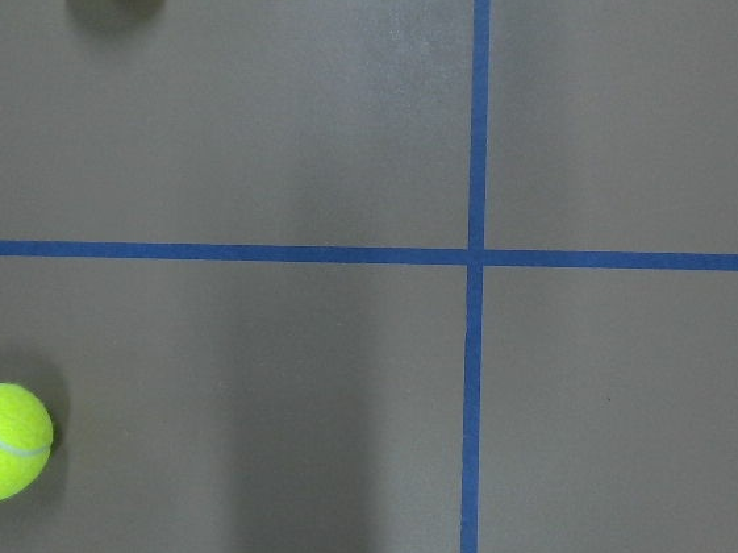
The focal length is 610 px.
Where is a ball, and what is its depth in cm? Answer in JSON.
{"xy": [5, 432], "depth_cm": 33.4}
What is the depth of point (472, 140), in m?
0.381
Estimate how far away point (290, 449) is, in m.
0.379
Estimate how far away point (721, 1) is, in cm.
37.6
